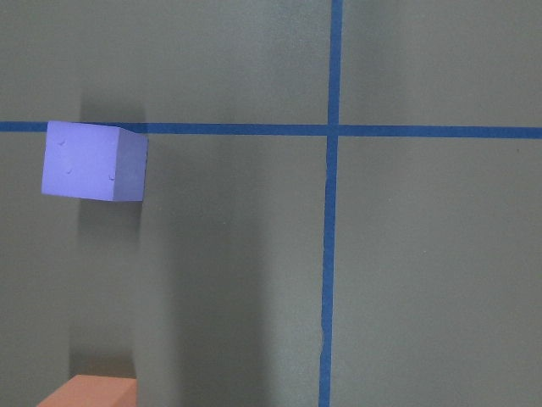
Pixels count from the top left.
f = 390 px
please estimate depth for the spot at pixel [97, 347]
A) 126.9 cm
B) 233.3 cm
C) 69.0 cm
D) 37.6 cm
D)

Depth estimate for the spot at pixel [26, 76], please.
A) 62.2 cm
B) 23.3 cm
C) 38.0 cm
C)

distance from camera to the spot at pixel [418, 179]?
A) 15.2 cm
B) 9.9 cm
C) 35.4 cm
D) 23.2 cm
C)

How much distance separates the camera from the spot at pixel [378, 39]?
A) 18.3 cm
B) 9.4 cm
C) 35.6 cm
C)

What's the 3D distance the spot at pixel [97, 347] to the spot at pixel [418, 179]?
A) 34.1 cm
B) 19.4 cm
A)

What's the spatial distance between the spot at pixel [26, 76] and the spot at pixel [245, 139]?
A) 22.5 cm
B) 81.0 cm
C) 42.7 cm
A)

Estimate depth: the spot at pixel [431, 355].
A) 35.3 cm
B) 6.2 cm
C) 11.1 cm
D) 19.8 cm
A)

